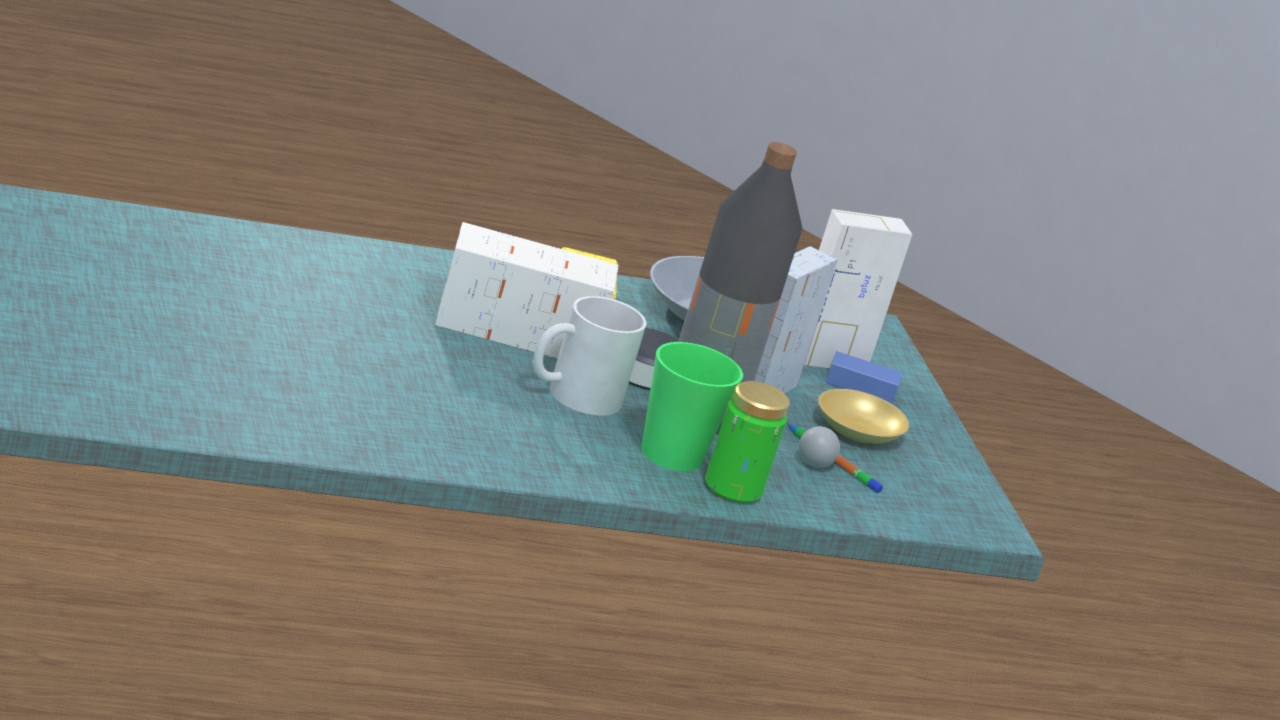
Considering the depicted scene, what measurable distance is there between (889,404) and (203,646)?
1.212m

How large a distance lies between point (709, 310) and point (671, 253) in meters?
2.551

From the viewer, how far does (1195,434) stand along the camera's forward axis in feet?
19.879

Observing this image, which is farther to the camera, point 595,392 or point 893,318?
point 893,318

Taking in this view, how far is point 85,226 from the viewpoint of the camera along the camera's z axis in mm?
3739

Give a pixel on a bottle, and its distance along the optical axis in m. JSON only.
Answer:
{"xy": [747, 264], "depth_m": 3.614}

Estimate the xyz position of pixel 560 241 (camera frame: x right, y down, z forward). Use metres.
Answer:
(-0.137, -0.204, 6.111)

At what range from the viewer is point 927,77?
20.450 ft

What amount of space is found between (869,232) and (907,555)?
41.4cm

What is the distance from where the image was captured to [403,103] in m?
6.474

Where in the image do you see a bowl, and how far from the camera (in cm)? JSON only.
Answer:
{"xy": [862, 416], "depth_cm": 382.4}

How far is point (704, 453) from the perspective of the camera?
3.610 metres

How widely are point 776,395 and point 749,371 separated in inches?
5.10

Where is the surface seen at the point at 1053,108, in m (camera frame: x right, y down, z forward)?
(0.709, -0.431, 6.096)

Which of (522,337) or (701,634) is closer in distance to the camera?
(522,337)

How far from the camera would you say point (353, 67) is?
6.564 meters

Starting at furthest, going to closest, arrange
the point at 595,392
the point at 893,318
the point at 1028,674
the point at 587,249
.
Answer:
the point at 587,249 > the point at 1028,674 > the point at 893,318 > the point at 595,392

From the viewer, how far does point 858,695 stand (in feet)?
16.360

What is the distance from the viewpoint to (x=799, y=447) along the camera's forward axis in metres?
3.686
